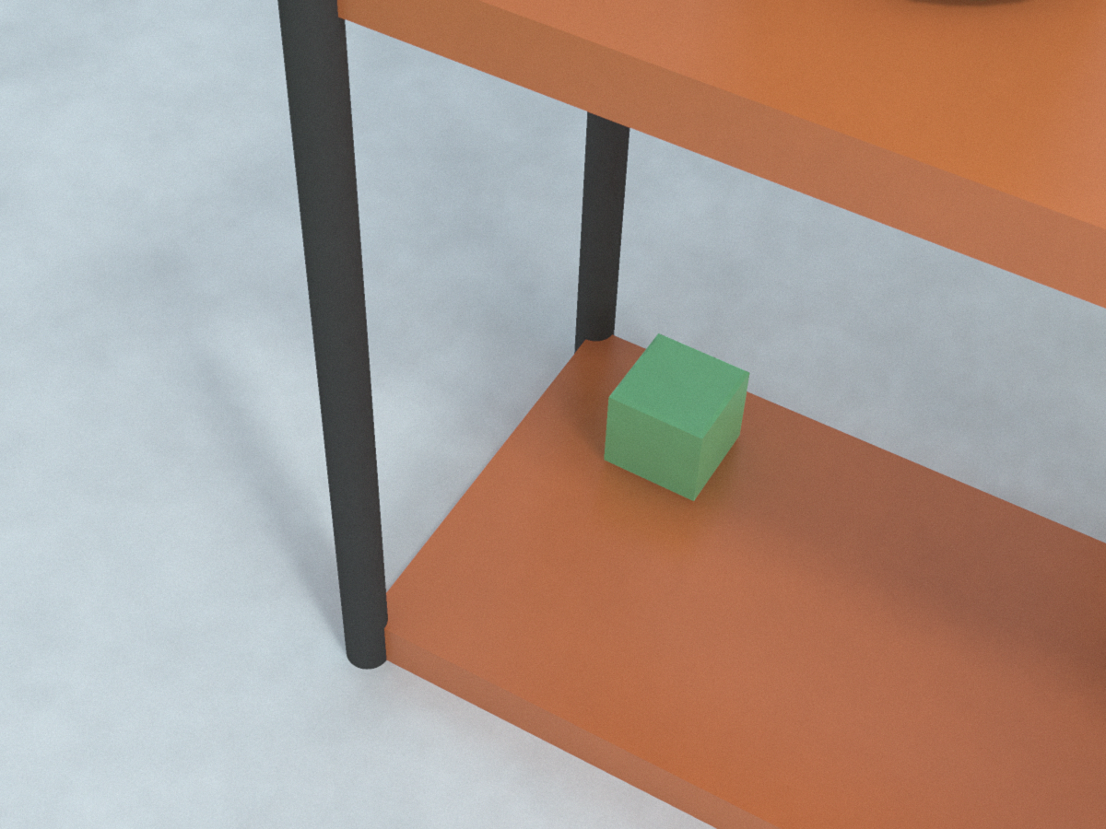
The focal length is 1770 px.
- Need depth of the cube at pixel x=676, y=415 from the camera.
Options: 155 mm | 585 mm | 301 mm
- 585 mm
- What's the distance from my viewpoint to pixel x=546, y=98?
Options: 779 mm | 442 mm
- 779 mm
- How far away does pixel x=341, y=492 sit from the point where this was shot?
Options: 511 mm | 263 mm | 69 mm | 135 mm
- 511 mm
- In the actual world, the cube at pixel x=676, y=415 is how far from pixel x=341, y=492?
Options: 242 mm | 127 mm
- 127 mm
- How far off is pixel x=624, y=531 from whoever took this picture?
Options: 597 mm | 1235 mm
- 597 mm
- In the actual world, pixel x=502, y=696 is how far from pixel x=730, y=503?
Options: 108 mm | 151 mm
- 108 mm
